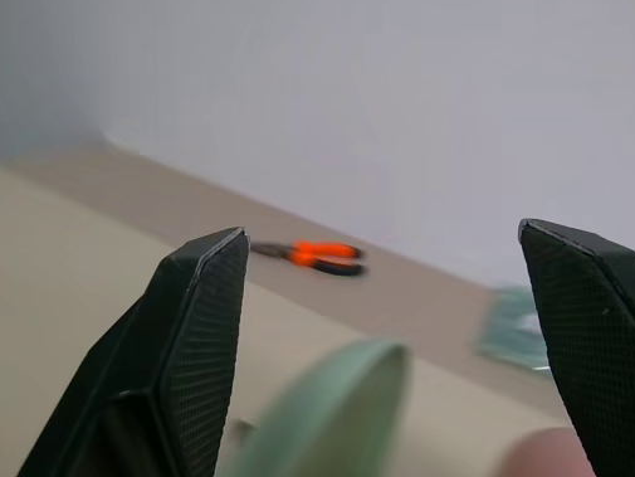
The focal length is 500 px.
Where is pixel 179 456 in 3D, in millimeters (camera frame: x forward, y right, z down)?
(66, -18, 28)

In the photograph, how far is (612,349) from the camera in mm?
67

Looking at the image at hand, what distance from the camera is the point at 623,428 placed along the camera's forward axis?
0.216ft

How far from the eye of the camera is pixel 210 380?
0.076m

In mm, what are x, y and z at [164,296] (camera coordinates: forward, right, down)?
(70, -21, 8)

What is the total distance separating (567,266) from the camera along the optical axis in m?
0.079

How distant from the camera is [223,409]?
0.270 ft

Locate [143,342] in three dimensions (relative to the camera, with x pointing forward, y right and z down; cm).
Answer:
(6.4, -2.2, 1.3)

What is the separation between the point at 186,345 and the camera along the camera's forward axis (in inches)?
2.62

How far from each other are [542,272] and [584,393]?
0.075 ft

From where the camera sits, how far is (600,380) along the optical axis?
0.231ft

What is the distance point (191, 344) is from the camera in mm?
68

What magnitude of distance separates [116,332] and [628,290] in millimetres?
69

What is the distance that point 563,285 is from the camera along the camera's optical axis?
0.266 ft
